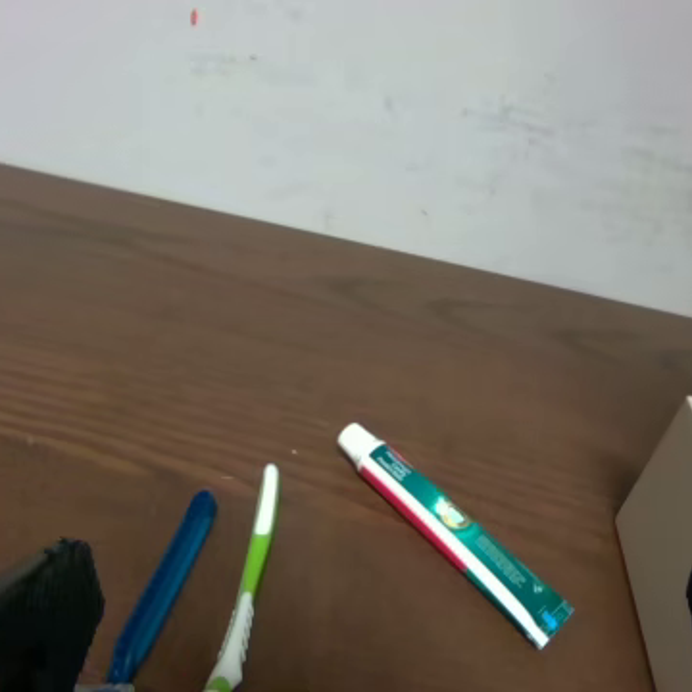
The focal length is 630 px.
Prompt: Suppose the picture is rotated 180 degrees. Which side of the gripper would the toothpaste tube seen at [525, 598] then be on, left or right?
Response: left

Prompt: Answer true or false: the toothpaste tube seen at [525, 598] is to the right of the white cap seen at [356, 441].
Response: true

